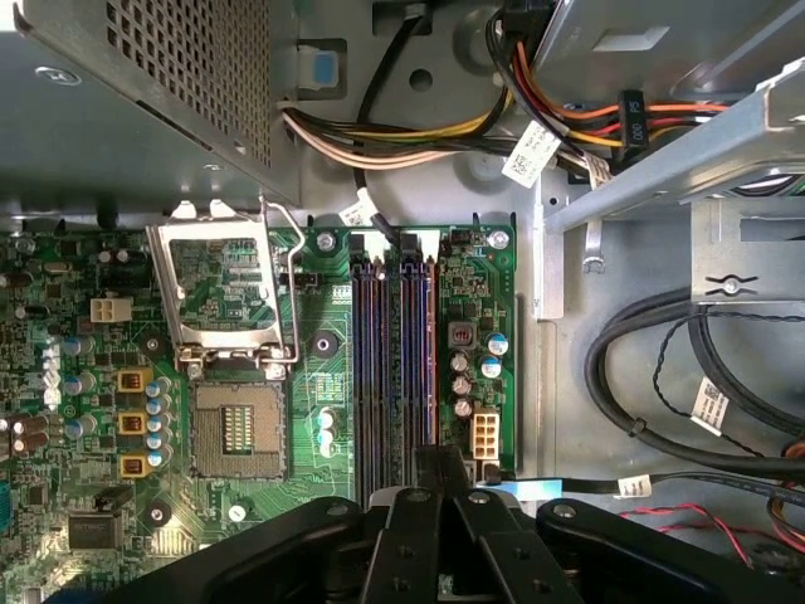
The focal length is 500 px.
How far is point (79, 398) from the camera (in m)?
0.22
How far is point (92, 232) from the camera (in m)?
0.21
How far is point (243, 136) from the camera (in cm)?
15.1
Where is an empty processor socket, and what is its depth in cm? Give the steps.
Pixel: (237, 432)
Edge pixels: (238, 385), (238, 476)
Size in pixels = 476 - 385 = 91 px
True size ≈ 4.0 cm
Depth = focal length * true size / size in pixels = 500 * 4.0 / 91 = 22.0 cm
